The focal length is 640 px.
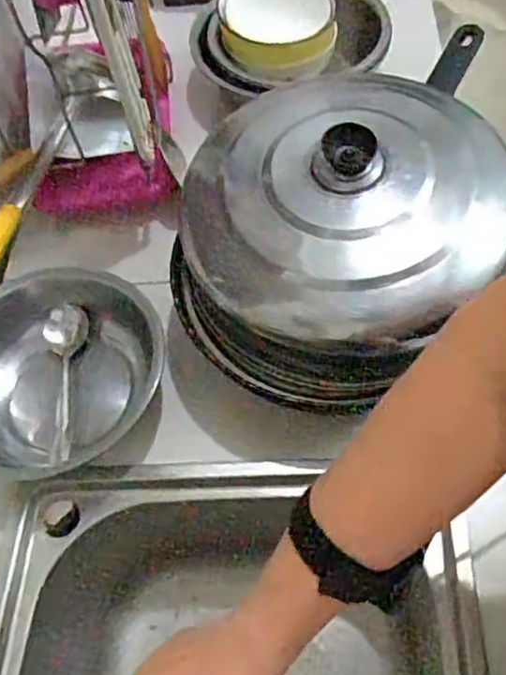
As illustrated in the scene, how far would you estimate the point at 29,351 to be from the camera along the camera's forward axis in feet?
2.120

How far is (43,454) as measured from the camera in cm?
62.5

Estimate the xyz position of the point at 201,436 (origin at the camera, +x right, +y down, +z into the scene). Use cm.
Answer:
(-4.5, 9.1, 61.2)

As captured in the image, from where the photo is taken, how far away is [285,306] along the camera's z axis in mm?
500

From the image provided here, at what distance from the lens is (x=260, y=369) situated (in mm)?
534

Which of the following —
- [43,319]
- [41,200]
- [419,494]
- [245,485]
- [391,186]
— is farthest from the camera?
[41,200]

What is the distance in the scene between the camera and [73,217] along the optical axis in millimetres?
749

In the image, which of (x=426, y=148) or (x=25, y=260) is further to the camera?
(x=25, y=260)

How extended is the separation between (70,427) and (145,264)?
18.9cm

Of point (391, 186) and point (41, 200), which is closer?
point (391, 186)

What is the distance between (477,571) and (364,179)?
1.090 ft

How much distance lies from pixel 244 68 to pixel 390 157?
348mm

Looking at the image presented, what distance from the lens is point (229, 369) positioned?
545 mm

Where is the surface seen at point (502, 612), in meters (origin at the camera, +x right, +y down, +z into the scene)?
(0.204, 0.223, 0.512)

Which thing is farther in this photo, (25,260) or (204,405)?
(25,260)

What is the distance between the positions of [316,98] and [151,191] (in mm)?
238

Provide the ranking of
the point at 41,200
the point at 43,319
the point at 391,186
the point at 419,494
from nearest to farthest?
the point at 419,494, the point at 391,186, the point at 43,319, the point at 41,200

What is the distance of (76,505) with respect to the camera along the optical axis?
1.941ft

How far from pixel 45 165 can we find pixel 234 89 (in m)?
0.231

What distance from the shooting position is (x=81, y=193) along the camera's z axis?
74.2 centimetres

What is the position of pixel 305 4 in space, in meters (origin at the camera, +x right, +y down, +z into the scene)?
(0.067, -0.410, 0.773)

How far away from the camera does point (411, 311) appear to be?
1.556 feet

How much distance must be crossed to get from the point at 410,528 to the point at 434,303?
193mm
